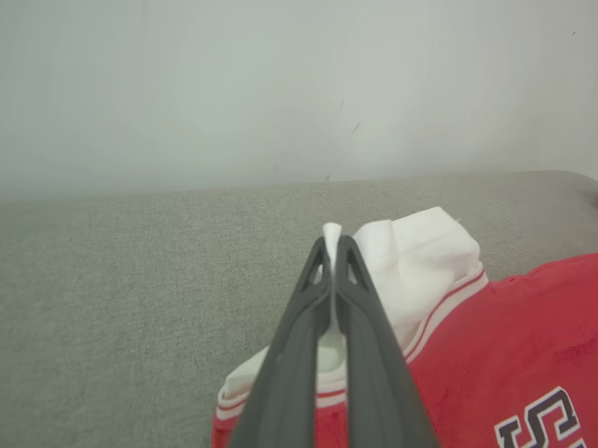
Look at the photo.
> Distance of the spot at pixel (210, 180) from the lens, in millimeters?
451 millimeters
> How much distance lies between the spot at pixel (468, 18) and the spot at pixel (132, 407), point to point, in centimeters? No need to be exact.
54 centimeters
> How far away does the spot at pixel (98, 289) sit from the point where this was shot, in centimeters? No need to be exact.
20 centimeters
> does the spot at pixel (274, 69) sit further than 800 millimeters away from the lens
No
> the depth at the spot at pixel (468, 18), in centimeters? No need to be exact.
39 centimeters
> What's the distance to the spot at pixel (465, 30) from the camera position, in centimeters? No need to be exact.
39 centimeters
